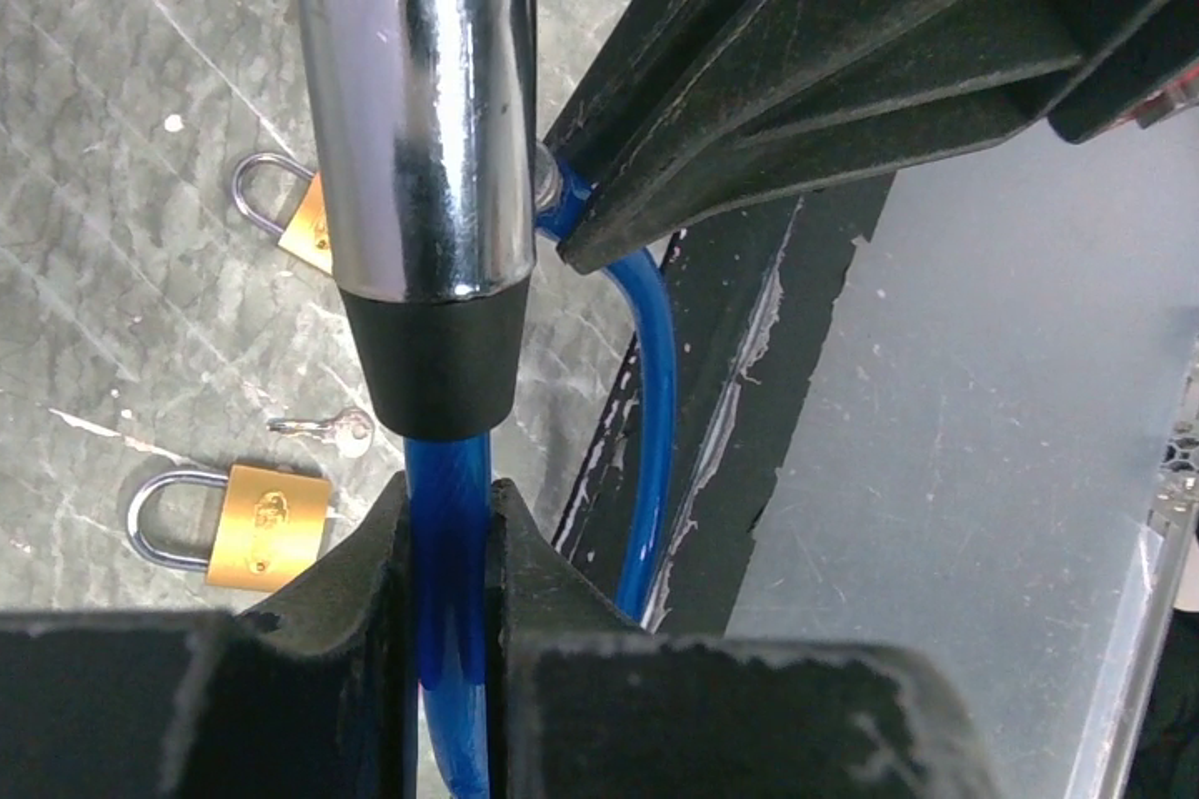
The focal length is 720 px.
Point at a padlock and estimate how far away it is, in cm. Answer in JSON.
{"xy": [275, 500], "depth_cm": 28.0}
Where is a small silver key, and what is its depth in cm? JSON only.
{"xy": [345, 431], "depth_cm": 30.5}
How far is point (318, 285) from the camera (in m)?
0.30
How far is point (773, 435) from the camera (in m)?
0.40
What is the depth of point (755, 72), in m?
0.09
